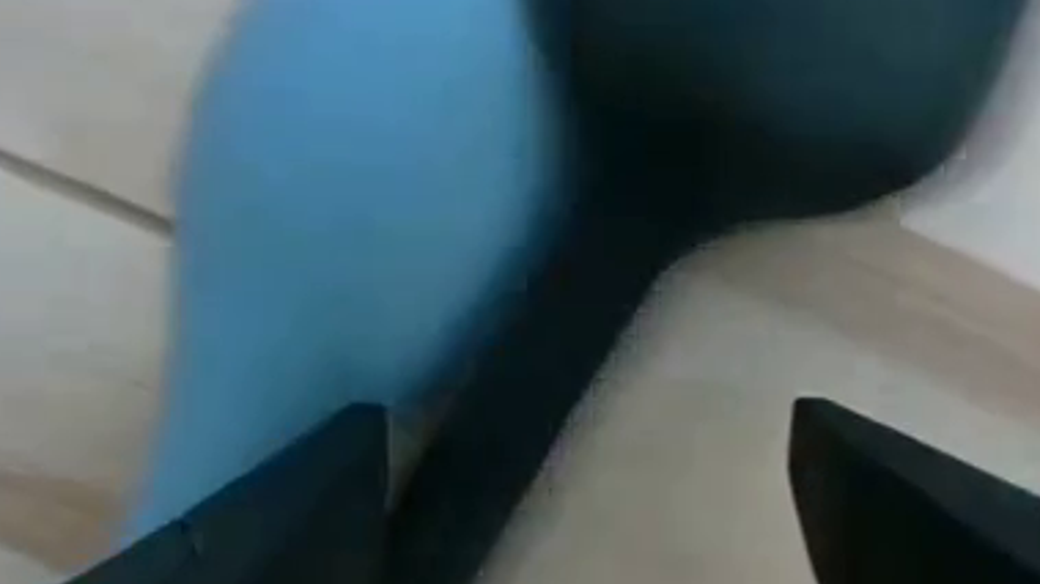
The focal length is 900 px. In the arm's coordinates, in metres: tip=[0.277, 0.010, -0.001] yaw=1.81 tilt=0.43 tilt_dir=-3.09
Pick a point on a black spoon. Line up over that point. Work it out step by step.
Black spoon: pixel (747, 56)
Spot straight below the gripper: (589, 438)
Error right in the picture ≈ 0.014 m
Error up in the picture ≈ 0.046 m
Picture right, in the arm's axes = (cos(yaw), sin(yaw)) = (cos(1.81), sin(1.81)) = (-0.237, 0.972)
Picture up, in the arm's axes = (-sin(yaw), cos(yaw)) = (-0.972, -0.237)
Move = error right * picture right + error up * picture up = 0.014 * (-0.237, 0.972) + 0.046 * (-0.972, -0.237) = (-0.048, 0.003) m
Goal = tip + move = (0.277, 0.010) + (-0.048, 0.003) = (0.229, 0.013) m
Length of the move = sqrt((-0.048)^2 + 0.003^2) = 0.048 m
Lined up to begin with (within 0.02 m)? 0.048 >= 0.02, so no
